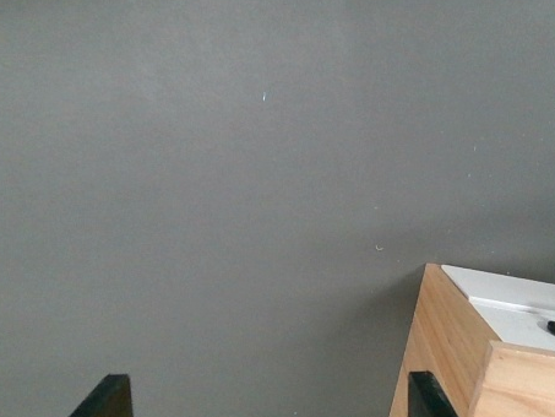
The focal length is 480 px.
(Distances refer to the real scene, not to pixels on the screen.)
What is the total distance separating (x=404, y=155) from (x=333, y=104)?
0.092 m

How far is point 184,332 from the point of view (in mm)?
557

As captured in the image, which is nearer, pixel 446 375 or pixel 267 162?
pixel 446 375

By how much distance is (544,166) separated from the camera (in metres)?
0.493

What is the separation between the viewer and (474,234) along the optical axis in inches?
20.10

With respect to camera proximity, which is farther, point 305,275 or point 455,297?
point 305,275

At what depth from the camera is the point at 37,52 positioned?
515 millimetres

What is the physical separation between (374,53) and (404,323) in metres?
0.298

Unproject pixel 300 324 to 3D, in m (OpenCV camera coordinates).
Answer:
(0.027, 0.134, 0.544)

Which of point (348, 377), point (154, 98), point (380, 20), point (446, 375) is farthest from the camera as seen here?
point (348, 377)

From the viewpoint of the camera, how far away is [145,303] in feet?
1.818

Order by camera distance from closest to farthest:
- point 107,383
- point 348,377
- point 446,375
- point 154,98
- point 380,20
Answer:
1. point 107,383
2. point 446,375
3. point 380,20
4. point 154,98
5. point 348,377

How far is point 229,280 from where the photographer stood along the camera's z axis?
1.776ft

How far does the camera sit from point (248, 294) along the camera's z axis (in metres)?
0.543

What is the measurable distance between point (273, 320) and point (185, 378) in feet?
0.429

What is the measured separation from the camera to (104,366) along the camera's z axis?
1.877ft

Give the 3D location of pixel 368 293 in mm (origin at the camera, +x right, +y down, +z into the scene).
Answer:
(103, 97, 531)

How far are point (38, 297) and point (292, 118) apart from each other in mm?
360

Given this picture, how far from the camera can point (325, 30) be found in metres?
0.488

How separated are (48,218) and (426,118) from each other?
16.97 inches

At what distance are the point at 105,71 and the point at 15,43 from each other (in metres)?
0.099

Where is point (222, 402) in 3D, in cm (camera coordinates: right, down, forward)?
(-6.6, 23.5, 56.9)

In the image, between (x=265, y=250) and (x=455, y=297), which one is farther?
(x=265, y=250)
